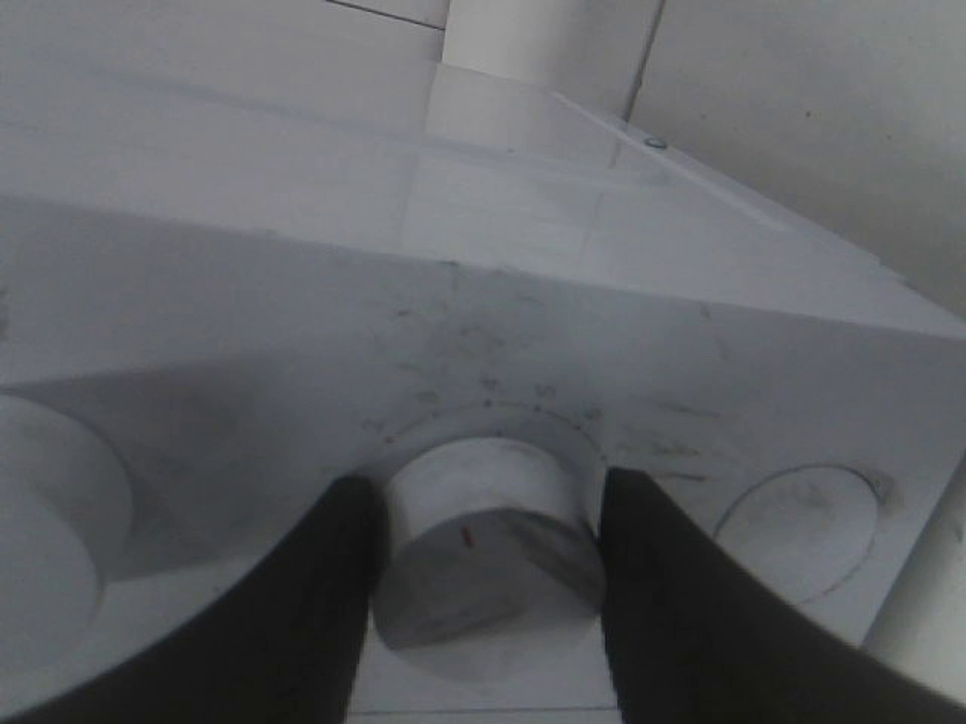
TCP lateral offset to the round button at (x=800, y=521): Right 0.063 m
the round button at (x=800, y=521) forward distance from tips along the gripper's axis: 0.023 m
